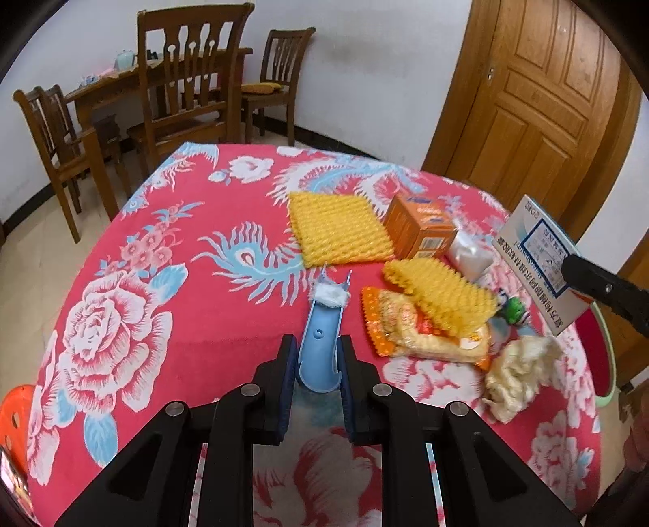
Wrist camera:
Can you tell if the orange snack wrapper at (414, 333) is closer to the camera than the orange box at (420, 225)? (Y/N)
Y
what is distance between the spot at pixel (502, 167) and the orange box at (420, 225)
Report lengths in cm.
~148.3cm
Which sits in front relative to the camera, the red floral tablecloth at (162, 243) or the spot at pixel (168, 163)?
The red floral tablecloth at (162, 243).
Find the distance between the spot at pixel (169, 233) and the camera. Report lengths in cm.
About 19.7cm from the camera.
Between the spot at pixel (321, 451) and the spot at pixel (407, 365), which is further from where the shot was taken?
The more distant is the spot at pixel (407, 365).
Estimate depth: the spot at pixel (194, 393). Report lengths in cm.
About 12.2cm from the camera.
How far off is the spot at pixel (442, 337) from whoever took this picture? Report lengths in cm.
It's 14.3cm away.
